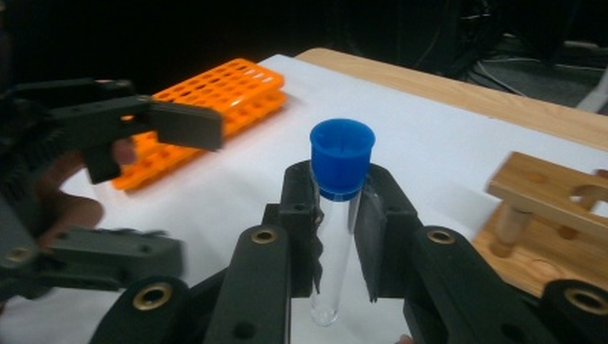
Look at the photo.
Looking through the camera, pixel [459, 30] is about 1.442 meters away.
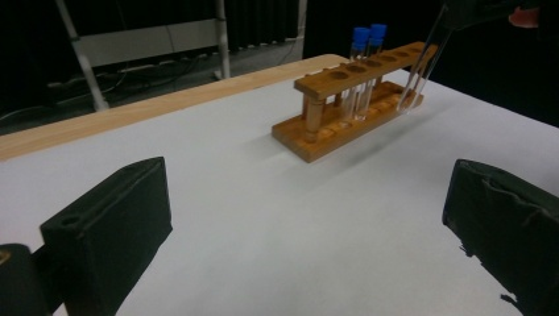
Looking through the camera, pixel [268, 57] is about 2.325 meters away.
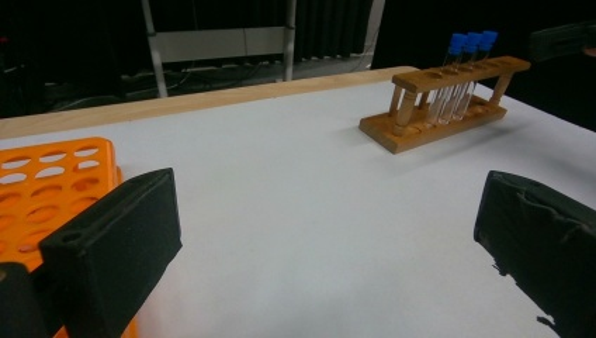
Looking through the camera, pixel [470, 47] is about 0.353 meters away.
